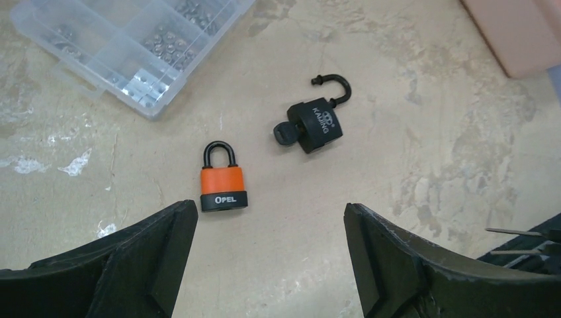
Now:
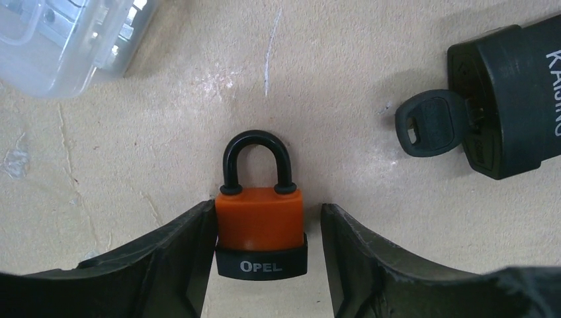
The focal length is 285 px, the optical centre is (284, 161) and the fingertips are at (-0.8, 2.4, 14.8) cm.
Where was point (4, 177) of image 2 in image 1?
[63, 175]
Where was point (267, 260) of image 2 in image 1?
[229, 193]
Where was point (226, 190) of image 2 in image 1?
[205, 166]
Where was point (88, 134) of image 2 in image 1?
[129, 148]
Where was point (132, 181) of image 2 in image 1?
[149, 172]
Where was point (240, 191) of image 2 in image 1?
[212, 167]
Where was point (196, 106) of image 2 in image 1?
[189, 134]
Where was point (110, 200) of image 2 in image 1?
[132, 185]
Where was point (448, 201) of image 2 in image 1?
[304, 173]
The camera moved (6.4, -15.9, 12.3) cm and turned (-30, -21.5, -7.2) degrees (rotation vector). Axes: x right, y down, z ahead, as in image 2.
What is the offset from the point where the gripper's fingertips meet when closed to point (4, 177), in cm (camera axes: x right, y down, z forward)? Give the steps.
Match in image 1: (63, 175)
Lens distortion: small
Without the rotation = (63, 175) rotated by (30, 21.5, 7.2) degrees = (194, 5)
Disparity in x = 194 − 4 = 190 px
Pixels from centre = 194 − 284 = -90 px
Depth = (focal length × move right − pixels from centre × move ahead) / disparity = (285 × 6.4 − (-90) × 12.3) / 190 = (1824 − (-1107)) / 190 = 2931 / 190 = 15.4 cm
Right of the camera ≈ -15.3 cm
Down from the camera ≈ 0.9 cm
From the fingertips = (right, down, depth) − fingertips = (-15.3, 0.9, 15.4) − (-0.8, 2.4, 14.8) = (-14.5, -1.5, 0.6) cm
Between the fingers? no
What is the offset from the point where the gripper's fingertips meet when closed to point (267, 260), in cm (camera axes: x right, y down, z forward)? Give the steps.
Match in image 1: (229, 193)
Lens distortion: small
Without the rotation = (229, 193) rotated by (30, 21.5, 7.2) degrees = (346, 34)
Disparity in y = 34 − 260 = -226 px
Pixels from centre = 34 − 161 = -127 px
Depth = (focal length × move down − pixels from centre × move ahead) / disparity = (285 × (-15.9) − (-127) × 12.3) / (-226) = (-4531.5 − (-1562.1)) / (-226) = -2969.4 / (-226) = 13.1 cm
Right of the camera = (x − centre x) × depth / focal length = (267 − 284) × 13.1 / 285 = -0.8 cm
Down from the camera = (y − centre y) × depth / focal length = (260 − 161) × 13.1 / 285 = 4.6 cm
From the fingertips = (right, down, depth) − fingertips = (-0.8, 4.6, 13.1) − (-0.8, 2.4, 14.8) = (0.0, 2.2, -1.7) cm
Between the fingers? maybe
